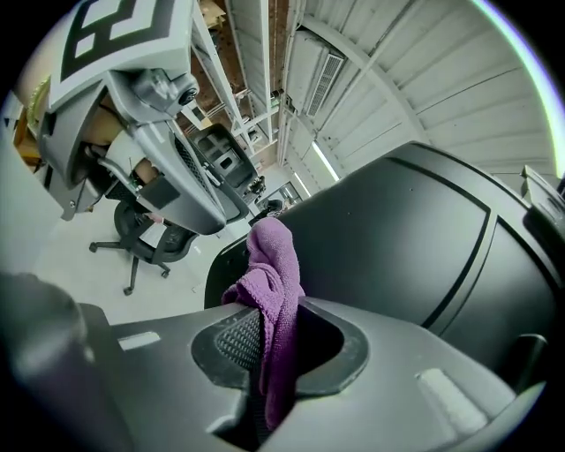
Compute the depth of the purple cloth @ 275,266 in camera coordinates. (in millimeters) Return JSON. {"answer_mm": 104}
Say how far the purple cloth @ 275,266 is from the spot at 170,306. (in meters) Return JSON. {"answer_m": 1.340}
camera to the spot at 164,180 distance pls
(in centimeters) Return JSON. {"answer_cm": 5.9}
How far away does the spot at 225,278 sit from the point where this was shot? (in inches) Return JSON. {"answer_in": 7.7}
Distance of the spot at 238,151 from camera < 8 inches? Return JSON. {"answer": false}
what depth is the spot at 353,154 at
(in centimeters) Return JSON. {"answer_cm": 207.9}
